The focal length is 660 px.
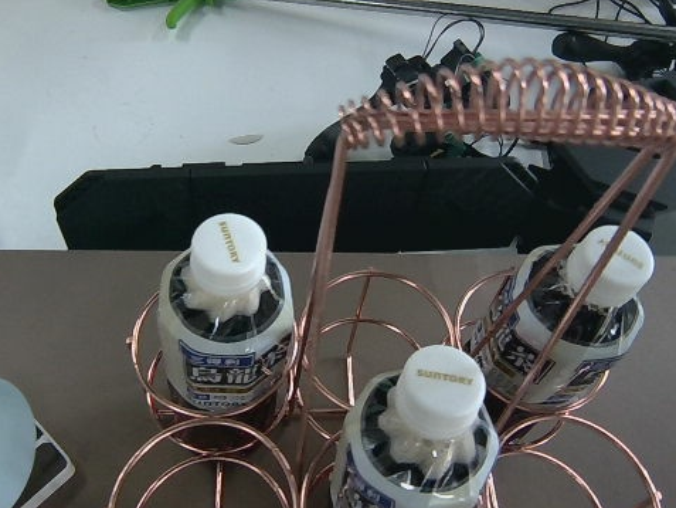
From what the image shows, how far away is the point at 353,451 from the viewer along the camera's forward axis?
0.906 feet

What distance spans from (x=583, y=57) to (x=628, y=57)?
58 mm

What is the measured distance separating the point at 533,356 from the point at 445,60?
43.1 cm

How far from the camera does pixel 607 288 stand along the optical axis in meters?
0.284

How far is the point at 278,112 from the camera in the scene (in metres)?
0.749

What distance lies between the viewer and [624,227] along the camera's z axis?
0.709 ft

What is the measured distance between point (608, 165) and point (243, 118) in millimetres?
385

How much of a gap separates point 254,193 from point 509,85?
1.193 feet

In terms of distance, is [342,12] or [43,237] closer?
[43,237]

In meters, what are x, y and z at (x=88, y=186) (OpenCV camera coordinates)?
(-0.189, -0.051, 0.494)

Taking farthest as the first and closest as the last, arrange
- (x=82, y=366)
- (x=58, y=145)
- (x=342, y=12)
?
(x=342, y=12)
(x=58, y=145)
(x=82, y=366)

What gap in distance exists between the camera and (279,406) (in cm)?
39.6

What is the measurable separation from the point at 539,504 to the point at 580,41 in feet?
1.881

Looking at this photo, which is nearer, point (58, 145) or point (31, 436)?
point (31, 436)

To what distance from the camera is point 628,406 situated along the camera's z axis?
0.479 meters

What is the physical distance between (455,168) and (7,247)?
16.56 inches

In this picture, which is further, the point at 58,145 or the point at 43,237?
the point at 58,145

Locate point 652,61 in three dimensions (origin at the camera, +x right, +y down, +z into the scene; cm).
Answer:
(37.8, -23.1, 80.4)

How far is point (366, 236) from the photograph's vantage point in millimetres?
581

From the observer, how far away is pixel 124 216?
0.523 meters

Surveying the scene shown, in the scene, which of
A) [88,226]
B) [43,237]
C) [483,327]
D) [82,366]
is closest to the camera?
[483,327]

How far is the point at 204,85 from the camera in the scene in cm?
76.0

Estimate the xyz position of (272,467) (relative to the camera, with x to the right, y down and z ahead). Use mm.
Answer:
(-42, 138, 427)
